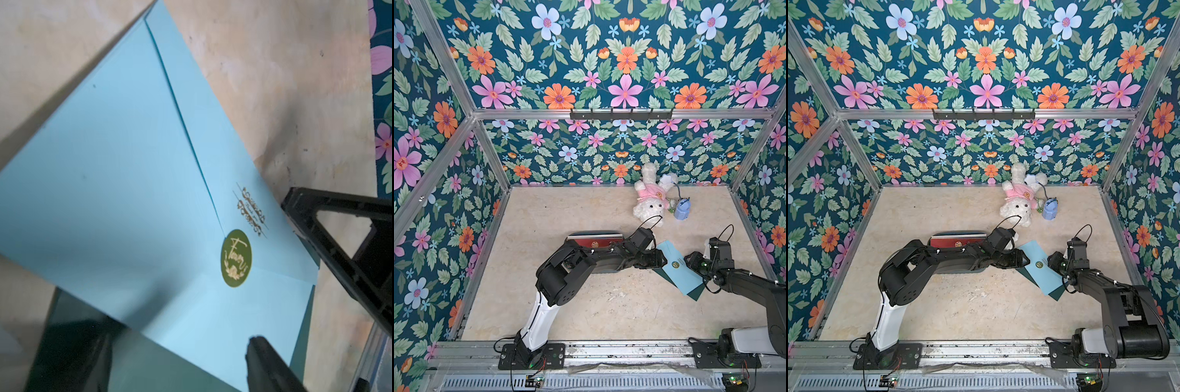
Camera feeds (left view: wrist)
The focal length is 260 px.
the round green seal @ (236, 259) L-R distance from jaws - 3 centimeters right
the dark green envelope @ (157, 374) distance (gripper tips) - 3 centimeters
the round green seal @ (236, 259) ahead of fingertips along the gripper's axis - 6 centimeters
